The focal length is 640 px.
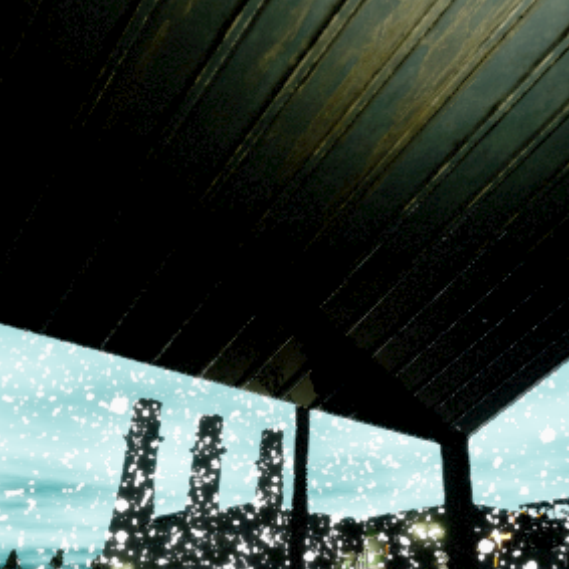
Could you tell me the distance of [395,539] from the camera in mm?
70150

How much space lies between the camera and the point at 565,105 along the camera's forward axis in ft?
15.7

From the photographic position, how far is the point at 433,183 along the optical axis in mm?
5048

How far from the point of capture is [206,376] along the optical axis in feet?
20.0

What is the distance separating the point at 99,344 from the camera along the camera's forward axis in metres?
5.55

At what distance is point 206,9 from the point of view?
12.8 feet

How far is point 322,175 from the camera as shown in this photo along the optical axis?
4.81 metres

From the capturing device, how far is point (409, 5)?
13.3 feet

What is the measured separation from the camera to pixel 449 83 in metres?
4.48
